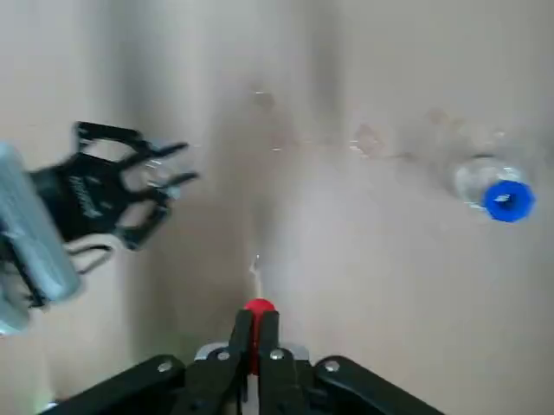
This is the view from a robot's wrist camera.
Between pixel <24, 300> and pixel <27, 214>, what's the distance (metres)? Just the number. 0.065
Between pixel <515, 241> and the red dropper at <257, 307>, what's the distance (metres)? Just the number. 0.357
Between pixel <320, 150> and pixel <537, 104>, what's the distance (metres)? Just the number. 0.231
